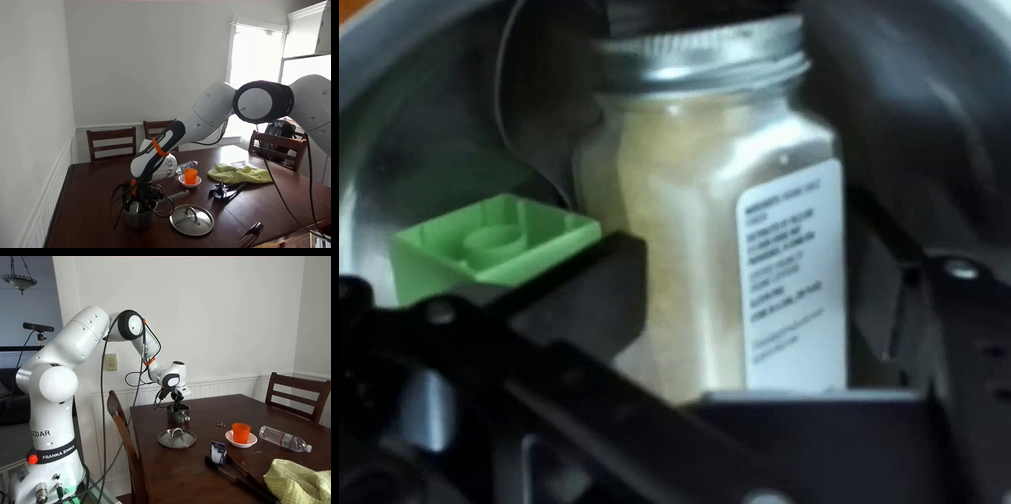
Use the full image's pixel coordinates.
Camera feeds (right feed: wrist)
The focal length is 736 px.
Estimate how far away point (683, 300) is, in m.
0.146
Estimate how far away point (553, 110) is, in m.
0.175
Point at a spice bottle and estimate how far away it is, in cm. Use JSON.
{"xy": [704, 154], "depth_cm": 14.1}
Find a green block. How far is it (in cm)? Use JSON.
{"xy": [493, 242], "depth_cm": 14.9}
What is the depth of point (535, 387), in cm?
9.0
